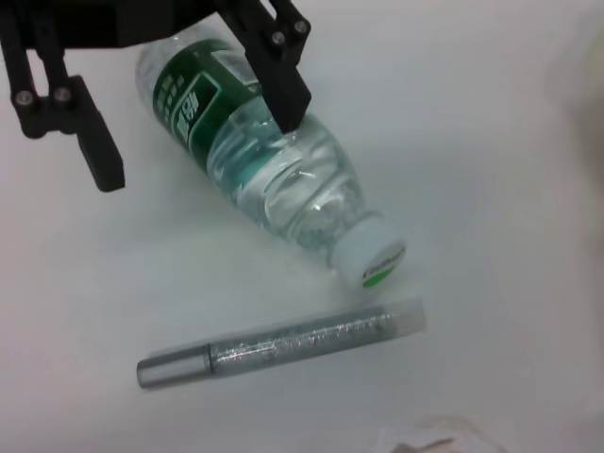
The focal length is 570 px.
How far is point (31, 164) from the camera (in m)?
0.337
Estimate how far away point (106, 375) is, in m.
0.261
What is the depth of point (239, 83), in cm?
27.8
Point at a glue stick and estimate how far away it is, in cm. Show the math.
Location: (283, 344)
Edges: (137, 375), (424, 316)
Size in the image = √((424 − 137)² + (375 − 316)²) = 293 px
True size ≈ 13.1 cm
Distance from the camera = focal length × true size ÷ size in the image = 570 × 13.1 ÷ 293 = 25.5 cm
